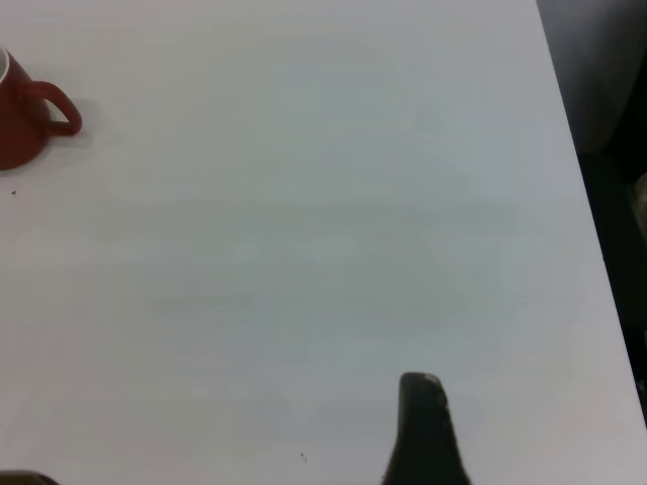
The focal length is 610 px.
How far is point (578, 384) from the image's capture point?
0.474 meters

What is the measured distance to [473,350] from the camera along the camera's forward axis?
488mm

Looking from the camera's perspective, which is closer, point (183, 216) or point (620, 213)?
point (183, 216)

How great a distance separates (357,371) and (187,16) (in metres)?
0.435

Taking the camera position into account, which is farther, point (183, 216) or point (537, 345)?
point (183, 216)

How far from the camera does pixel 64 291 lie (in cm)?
51.5

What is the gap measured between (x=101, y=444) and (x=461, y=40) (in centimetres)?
51.7

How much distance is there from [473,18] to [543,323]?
1.160 feet

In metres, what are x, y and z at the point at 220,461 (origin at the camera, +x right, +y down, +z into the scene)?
(-0.070, 0.155, 0.448)

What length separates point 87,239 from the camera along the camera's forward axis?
539 millimetres

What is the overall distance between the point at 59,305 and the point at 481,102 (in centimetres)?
43.3

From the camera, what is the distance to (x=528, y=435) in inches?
17.92

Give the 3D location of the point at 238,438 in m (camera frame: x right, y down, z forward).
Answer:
(-0.059, 0.141, 0.456)

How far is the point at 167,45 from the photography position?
0.653 metres

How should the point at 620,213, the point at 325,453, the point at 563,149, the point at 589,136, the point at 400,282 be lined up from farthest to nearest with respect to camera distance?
1. the point at 589,136
2. the point at 620,213
3. the point at 563,149
4. the point at 400,282
5. the point at 325,453

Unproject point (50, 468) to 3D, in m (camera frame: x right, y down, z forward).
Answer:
(-0.193, 0.159, 0.447)

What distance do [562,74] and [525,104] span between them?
44.4cm

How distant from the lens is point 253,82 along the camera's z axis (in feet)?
2.059

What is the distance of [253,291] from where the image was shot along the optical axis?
0.514m

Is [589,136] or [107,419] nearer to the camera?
[107,419]

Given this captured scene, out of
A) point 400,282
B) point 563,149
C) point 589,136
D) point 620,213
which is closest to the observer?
point 400,282

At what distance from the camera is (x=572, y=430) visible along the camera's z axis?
45.7cm

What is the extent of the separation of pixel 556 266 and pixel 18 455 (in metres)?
0.446
